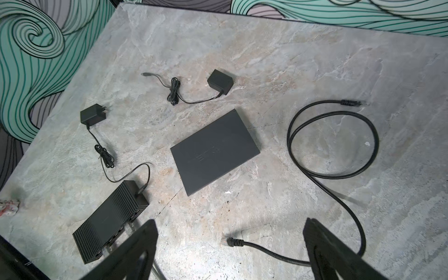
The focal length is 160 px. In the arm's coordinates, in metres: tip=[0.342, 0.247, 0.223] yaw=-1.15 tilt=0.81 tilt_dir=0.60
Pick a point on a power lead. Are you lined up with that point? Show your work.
Power lead: pixel (131, 173)
Spot straight below the gripper: (249, 205)
Gap right in the picture ≈ -0.269 m
Gap up in the picture ≈ 0.062 m
Picture right, in the arm's axes = (cos(yaw), sin(yaw)) = (cos(-1.15), sin(-1.15)) = (0.408, -0.913)
Picture up, in the arm's axes = (-sin(yaw), cos(yaw)) = (0.913, 0.408)
Move = gap right * picture right + gap up * picture up = -0.269 * (0.408, -0.913) + 0.062 * (0.913, 0.408) = (-0.053, 0.271) m
New position = tip + move = (0.342, 0.247) + (-0.053, 0.271) = (0.289, 0.518) m
Distance to move = sqrt((-0.053)^2 + 0.271^2) = 0.276 m
Lined up (within 0.02 m)? 0.276 >= 0.02, so no
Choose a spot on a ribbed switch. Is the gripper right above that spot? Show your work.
Ribbed switch: pixel (111, 218)
Spot straight below the gripper: (249, 205)
Gap right in the picture ≈ -0.272 m
Gap up in the picture ≈ -0.023 m
Picture right, in the arm's axes = (cos(yaw), sin(yaw)) = (cos(-1.15), sin(-1.15)) = (0.408, -0.913)
Picture up, in the arm's axes = (-sin(yaw), cos(yaw)) = (0.913, 0.408)
Move = gap right * picture right + gap up * picture up = -0.272 * (0.408, -0.913) + (-0.023) * (0.913, 0.408) = (-0.132, 0.239) m
New position = tip + move = (0.342, 0.247) + (-0.132, 0.239) = (0.210, 0.486) m
Distance to move = sqrt((-0.132)^2 + 0.239^2) = 0.273 m
Lined up (within 0.02 m)? 0.273 >= 0.02, so no
